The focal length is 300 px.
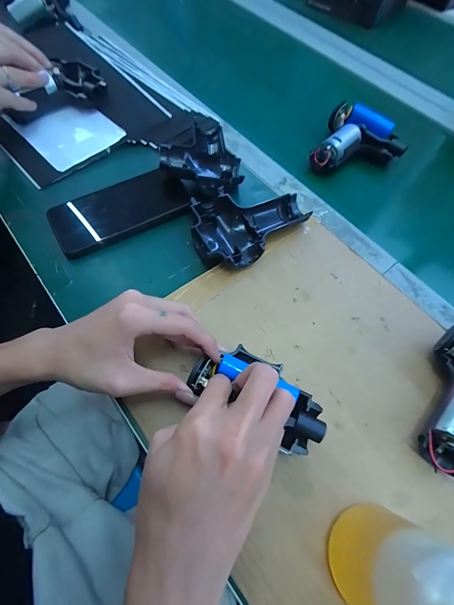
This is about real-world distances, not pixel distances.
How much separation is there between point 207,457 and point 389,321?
24.3 centimetres

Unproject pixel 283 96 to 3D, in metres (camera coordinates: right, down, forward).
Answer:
(0.159, -0.572, 0.829)

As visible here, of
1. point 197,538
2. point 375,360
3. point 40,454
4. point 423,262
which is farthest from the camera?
point 423,262

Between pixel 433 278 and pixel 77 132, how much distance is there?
79.6cm

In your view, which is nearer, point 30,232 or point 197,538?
point 197,538

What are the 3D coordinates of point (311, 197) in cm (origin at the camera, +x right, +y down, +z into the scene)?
(11.4, -14.2, 40.0)

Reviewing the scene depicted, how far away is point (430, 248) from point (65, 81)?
0.797m

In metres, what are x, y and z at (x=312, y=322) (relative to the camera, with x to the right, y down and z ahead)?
(0.088, 0.021, 0.308)

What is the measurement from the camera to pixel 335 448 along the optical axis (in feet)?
0.830

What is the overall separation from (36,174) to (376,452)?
1.608 feet

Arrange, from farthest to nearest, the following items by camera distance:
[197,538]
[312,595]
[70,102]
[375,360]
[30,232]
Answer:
[70,102], [30,232], [375,360], [312,595], [197,538]

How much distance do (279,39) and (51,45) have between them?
52.3 cm

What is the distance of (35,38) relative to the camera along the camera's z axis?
1.732 ft

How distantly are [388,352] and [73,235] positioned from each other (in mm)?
356

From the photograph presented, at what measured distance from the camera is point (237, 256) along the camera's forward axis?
0.327 metres

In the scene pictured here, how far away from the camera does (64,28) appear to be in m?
0.542

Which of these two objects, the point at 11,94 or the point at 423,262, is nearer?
the point at 11,94

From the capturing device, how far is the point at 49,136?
0.417 meters

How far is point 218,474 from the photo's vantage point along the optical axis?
16.1 centimetres

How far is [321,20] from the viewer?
74.0cm

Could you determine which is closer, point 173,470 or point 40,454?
point 173,470

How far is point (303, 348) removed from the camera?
296 mm

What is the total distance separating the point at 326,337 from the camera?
0.991 ft
